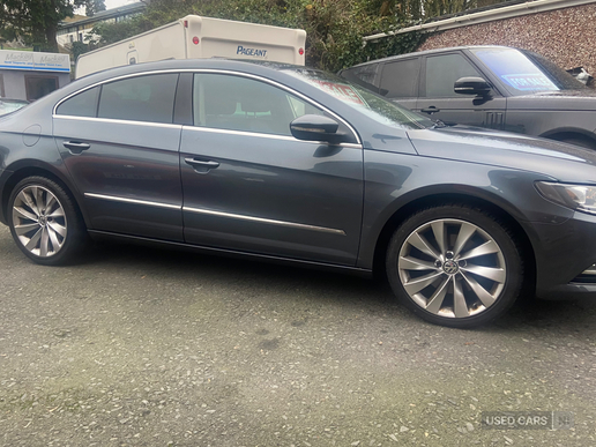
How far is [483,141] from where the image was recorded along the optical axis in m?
3.19

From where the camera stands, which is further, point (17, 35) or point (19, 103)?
point (17, 35)

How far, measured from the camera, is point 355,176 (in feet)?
10.6

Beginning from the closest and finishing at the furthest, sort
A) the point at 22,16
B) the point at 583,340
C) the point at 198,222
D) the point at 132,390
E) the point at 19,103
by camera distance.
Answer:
the point at 132,390 < the point at 583,340 < the point at 198,222 < the point at 19,103 < the point at 22,16

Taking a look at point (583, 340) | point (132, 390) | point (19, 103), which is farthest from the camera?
point (19, 103)

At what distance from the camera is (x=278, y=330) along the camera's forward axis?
3.11m

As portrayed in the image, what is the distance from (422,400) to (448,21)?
982 centimetres

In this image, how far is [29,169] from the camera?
13.7 ft

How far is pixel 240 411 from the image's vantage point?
2310 mm

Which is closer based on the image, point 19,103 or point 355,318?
point 355,318

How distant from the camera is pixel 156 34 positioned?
298 inches

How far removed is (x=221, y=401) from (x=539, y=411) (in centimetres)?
137

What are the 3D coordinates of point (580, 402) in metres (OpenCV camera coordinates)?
(1.24, 0.78, 2.38)

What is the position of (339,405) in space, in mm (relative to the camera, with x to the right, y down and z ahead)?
(178, 795, 2356)

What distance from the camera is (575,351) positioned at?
2844 mm

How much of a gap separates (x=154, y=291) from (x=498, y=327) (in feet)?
7.34

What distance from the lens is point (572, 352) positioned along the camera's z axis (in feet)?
9.30

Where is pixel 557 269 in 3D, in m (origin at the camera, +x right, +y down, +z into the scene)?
(1.37, 0.24, 2.87)

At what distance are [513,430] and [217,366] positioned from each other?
1367 millimetres

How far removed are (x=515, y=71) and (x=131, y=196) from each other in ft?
13.6

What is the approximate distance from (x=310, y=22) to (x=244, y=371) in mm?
11742

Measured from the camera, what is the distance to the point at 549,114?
16.2 feet

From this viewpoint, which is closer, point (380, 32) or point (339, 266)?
point (339, 266)
